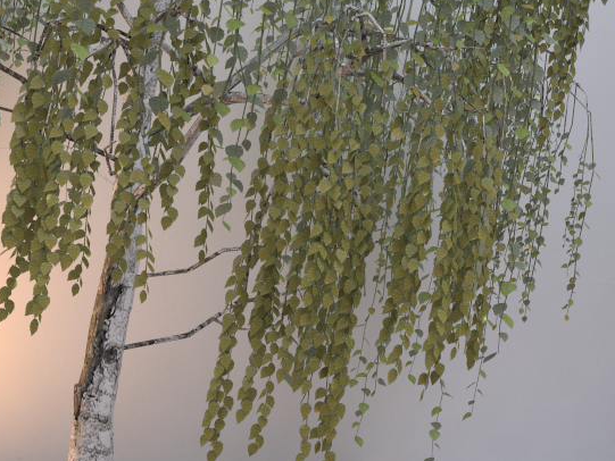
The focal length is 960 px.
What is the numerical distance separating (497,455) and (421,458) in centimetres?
28

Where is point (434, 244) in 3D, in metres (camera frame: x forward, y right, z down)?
(3.17, 0.41, 0.04)

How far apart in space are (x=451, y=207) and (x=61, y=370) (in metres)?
1.81

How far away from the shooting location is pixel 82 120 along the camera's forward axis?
1.57 metres

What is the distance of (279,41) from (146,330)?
1.00 metres

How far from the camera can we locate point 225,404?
5.42ft

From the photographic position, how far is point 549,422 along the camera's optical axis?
128 inches

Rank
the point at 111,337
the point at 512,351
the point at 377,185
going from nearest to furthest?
the point at 377,185
the point at 111,337
the point at 512,351

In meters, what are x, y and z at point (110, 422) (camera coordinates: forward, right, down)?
(2.43, -0.47, 0.48)

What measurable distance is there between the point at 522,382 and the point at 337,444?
68 cm

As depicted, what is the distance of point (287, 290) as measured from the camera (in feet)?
5.31

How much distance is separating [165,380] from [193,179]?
61cm

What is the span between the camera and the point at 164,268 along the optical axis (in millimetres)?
3005

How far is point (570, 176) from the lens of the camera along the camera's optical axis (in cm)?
327

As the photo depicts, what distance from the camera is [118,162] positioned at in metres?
1.60

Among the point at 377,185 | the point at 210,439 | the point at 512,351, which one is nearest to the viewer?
the point at 210,439

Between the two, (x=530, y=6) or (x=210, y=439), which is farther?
(x=530, y=6)

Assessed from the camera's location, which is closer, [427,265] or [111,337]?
[111,337]

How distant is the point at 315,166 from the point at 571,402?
2.09 meters

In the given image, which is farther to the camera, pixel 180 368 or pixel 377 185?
pixel 180 368

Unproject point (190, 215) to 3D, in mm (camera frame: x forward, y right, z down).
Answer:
(3023, -347, -38)

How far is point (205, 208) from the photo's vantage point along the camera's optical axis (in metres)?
1.71

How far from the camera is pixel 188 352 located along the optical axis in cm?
301
